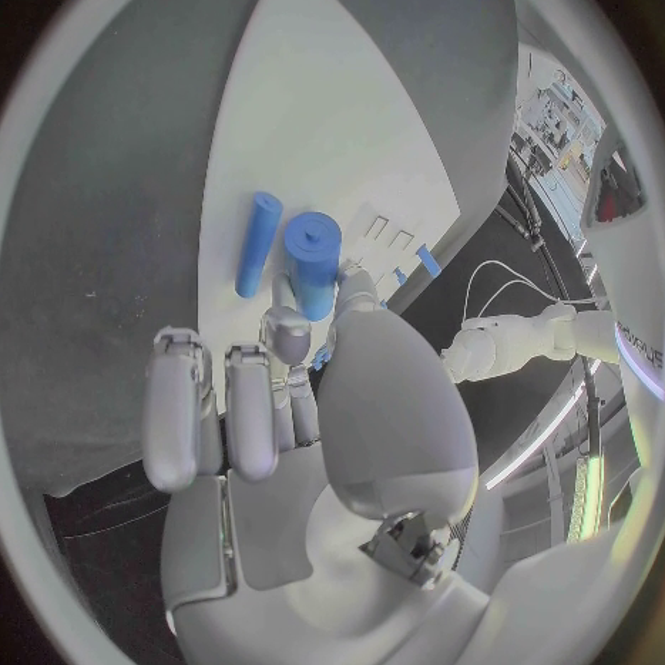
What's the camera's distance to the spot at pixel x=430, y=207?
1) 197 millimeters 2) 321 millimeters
1
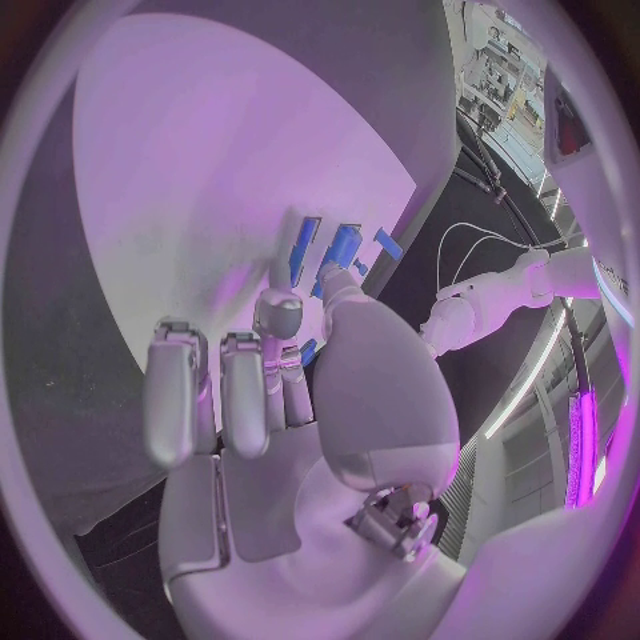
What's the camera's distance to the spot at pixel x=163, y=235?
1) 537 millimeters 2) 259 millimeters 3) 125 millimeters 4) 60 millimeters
4
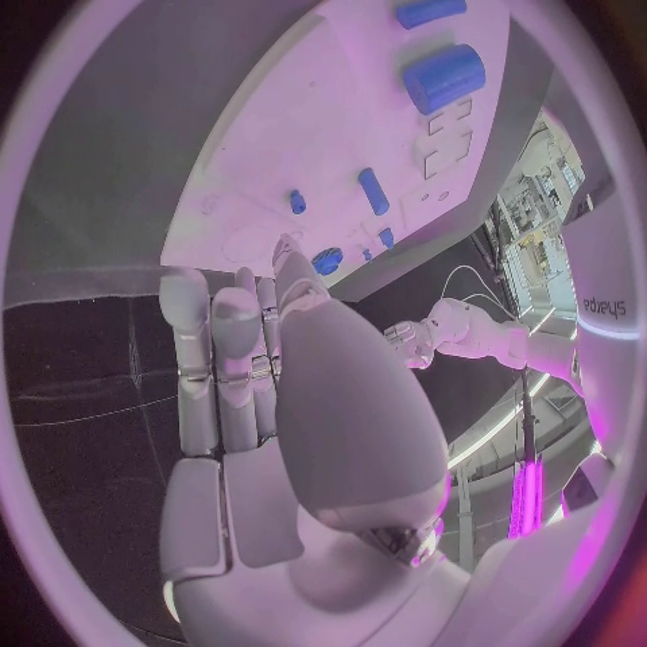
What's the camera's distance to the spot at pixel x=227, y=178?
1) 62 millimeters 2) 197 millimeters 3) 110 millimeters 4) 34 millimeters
3
